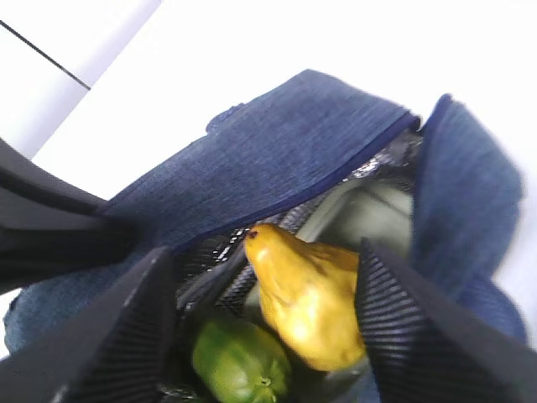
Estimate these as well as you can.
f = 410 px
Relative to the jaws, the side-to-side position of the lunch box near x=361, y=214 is 70 mm right.
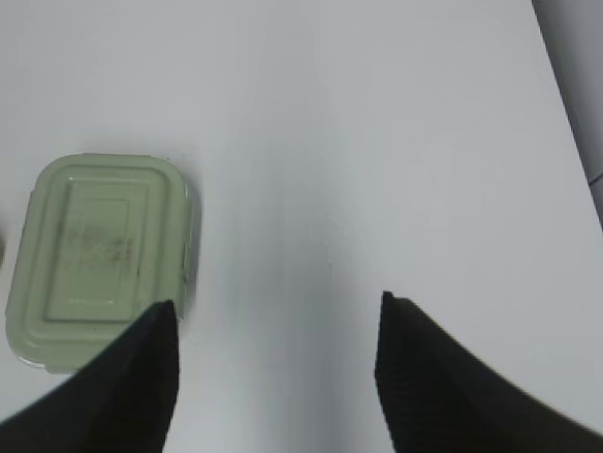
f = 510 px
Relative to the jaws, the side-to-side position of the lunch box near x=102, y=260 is 108 mm left.
